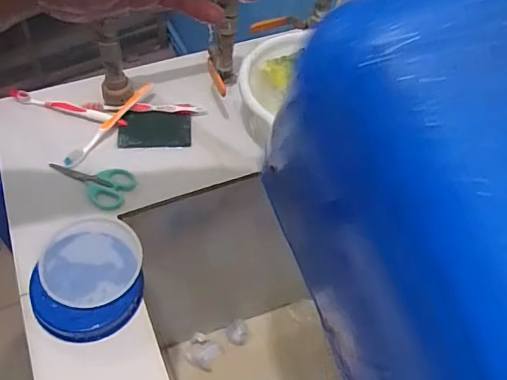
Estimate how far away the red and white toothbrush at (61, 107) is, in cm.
71.7
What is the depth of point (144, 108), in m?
0.703
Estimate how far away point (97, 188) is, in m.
0.639
